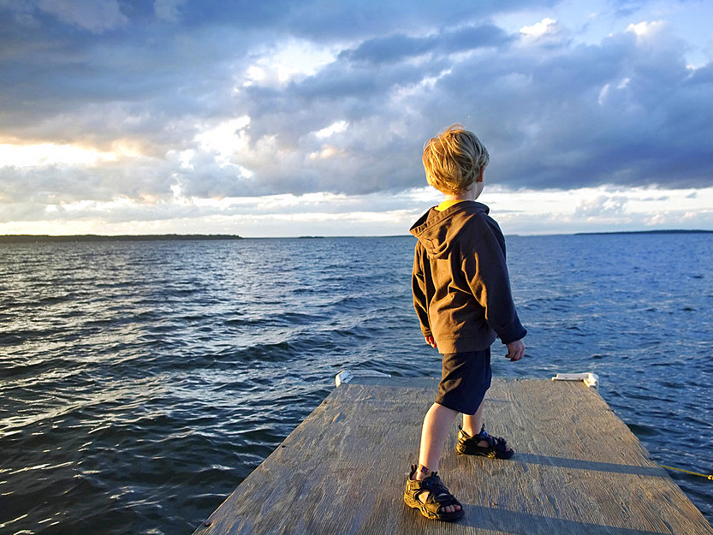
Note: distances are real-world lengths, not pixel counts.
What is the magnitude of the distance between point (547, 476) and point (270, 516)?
1.84m

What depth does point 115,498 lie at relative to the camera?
5135mm

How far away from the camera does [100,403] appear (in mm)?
8324

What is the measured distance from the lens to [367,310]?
62.2 ft

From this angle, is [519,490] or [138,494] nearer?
[519,490]

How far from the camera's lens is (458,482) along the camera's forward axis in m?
3.23

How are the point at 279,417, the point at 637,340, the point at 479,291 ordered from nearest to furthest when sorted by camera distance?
the point at 479,291
the point at 279,417
the point at 637,340

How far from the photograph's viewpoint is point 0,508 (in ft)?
16.7

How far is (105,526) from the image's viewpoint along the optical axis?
463 centimetres

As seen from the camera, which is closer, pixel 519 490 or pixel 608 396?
pixel 519 490

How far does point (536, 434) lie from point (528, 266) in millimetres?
44179

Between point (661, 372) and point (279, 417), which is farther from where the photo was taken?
point (661, 372)

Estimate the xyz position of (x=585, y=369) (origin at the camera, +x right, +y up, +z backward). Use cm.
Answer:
(476, -212, -994)

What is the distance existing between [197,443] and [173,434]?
0.55 meters

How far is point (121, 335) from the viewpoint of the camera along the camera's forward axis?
14.6 meters

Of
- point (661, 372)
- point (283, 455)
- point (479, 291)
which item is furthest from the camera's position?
point (661, 372)

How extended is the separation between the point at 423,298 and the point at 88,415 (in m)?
6.57

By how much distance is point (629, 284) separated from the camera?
2776 cm

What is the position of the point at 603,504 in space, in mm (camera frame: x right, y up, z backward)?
(1501, -1439, -2880)

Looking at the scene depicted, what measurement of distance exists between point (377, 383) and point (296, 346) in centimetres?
728

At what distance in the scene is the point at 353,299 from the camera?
22422 mm

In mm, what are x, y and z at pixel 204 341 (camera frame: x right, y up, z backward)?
(-4090, -2006, -13580)

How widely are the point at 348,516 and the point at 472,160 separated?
7.40 feet
